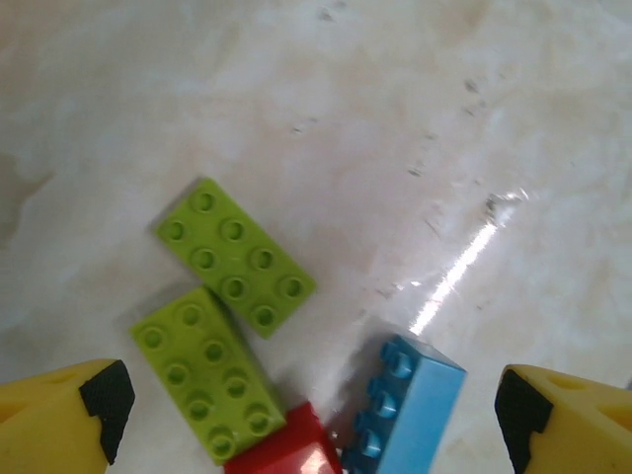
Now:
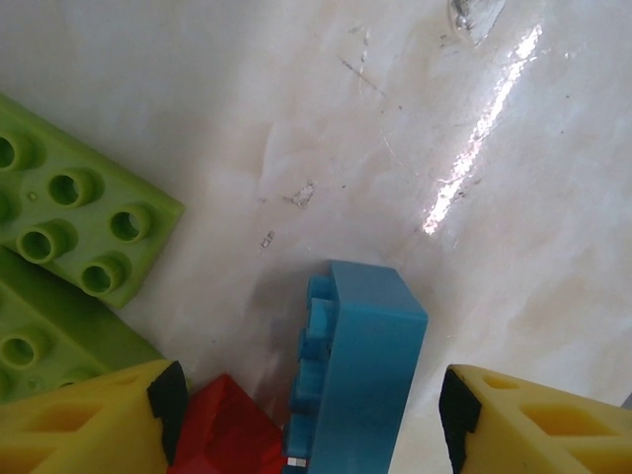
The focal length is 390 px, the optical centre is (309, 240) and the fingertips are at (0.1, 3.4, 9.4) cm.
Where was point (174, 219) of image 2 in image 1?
[309, 290]
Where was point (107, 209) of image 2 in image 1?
[273, 275]
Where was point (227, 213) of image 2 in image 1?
[340, 292]
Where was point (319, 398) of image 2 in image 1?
[395, 415]
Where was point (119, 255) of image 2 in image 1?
[273, 304]
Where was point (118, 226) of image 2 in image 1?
[278, 286]
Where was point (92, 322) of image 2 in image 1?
[244, 344]
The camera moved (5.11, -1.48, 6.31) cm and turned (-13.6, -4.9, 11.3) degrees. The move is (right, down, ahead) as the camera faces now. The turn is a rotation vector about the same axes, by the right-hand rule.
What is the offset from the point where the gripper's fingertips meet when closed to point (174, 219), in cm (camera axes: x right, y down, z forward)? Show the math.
Same point in image 1: (309, 290)
Lens distortion: small
Without the rotation = (309, 290) rotated by (13.6, 4.9, -11.3) degrees = (343, 193)
Shift in x = 343 - 174 = 169 px
Pixels from centre = 343 - 309 = 34 px
Depth = (focal length * move right - pixels from centre * move ahead) / shift = (390 * 5.11 - 34 * 6.31) / 169 = (1992.9 - 214.54) / 169 = 1778.36 / 169 = 10.5 cm
Right of the camera = (x - centre x) * depth / focal length = (174 - 309) * 10.5 / 390 = -3.6 cm
Down from the camera = (y - centre y) * depth / focal length = (219 - 240) * 10.5 / 390 = -0.6 cm
Offset = (right, down, depth) - fingertips = (-3.6, -0.6, 10.5) - (0.1, 3.4, 9.4) = (-3.7, -4.0, 1.1) cm
Would the fingertips close on that exact spot? no
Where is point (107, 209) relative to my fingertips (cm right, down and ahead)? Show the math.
Same point in image 1: (273, 275)
Lens distortion: small
Without the rotation = (273, 275) rotated by (13.6, 4.9, -11.3) degrees = (305, 186)
Shift in x = 305 - 107 = 198 px
Pixels from centre = 305 - 309 = -4 px
Depth = (focal length * move right - pixels from centre * move ahead) / shift = (390 * 5.11 - (-4) * 6.31) / 198 = (1992.9 - (-25.24)) / 198 = 2018.14 / 198 = 10.2 cm
Right of the camera = (x - centre x) * depth / focal length = (107 - 309) * 10.2 / 390 = -5.3 cm
Down from the camera = (y - centre y) * depth / focal length = (209 - 240) * 10.2 / 390 = -0.8 cm
Offset = (right, down, depth) - fingertips = (-5.3, -0.8, 10.2) - (0.1, 3.4, 9.4) = (-5.4, -4.2, 0.8) cm
Would the fingertips close on that exact spot? no
